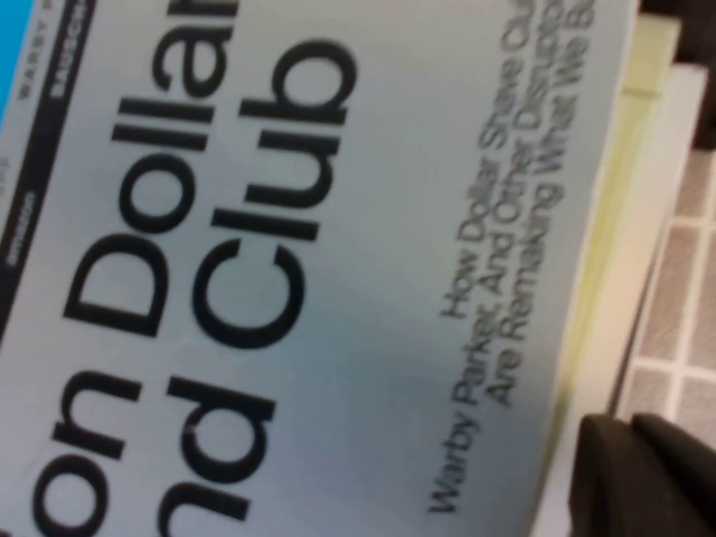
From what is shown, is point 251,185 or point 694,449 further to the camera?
point 251,185

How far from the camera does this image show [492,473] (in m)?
0.110

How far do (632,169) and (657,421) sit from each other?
0.060 metres

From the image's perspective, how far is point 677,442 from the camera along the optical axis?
0.102 metres

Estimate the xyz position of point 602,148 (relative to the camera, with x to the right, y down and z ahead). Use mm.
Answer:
(40, -22, 111)

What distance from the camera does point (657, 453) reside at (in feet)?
0.325

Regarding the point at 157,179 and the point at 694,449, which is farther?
the point at 157,179

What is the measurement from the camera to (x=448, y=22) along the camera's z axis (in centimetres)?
12.2

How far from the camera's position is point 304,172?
127 mm

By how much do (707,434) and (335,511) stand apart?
110mm

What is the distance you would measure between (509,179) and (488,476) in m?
0.049

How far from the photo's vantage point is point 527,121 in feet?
0.378

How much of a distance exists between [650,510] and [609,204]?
74 millimetres

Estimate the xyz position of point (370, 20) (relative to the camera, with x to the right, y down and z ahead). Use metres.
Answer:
(0.003, -0.049, 0.127)

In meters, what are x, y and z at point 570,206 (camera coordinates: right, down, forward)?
(0.035, -0.013, 0.111)

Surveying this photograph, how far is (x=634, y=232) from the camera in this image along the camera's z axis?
150 mm

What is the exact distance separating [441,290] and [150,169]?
6.5 cm

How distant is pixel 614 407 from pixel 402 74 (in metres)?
0.086

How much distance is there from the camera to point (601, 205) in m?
0.138

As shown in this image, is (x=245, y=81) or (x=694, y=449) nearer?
(x=694, y=449)

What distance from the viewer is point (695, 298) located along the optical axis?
7.13 inches
